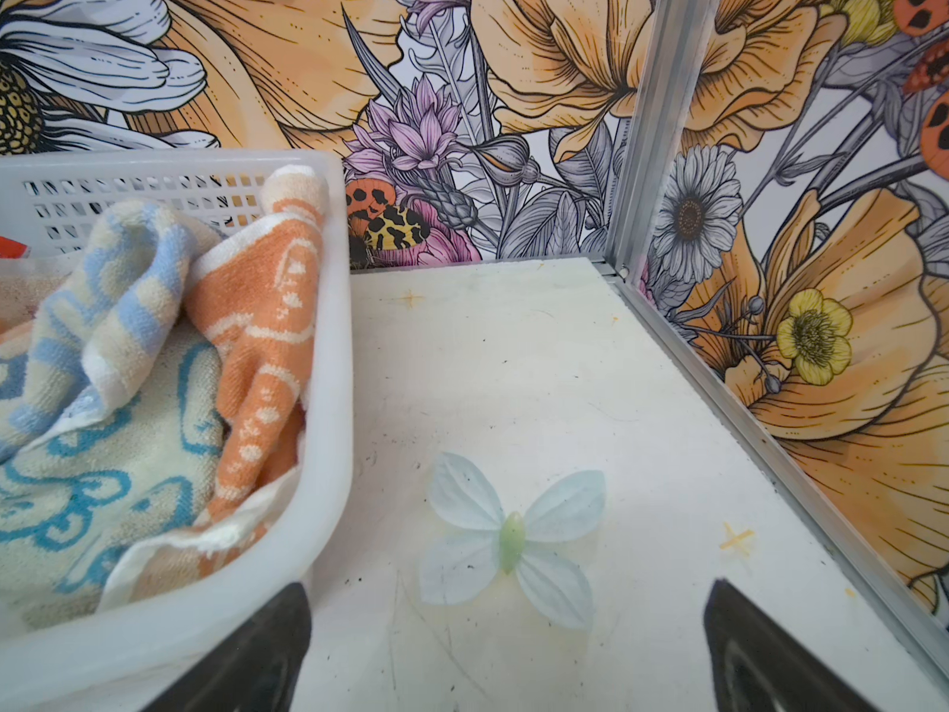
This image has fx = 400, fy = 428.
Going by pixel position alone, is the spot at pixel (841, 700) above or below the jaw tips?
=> below
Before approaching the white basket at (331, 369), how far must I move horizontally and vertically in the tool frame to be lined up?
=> left: 6.6cm; up: 2.0cm
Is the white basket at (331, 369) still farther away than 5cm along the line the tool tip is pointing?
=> yes
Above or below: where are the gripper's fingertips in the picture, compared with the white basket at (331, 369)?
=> below
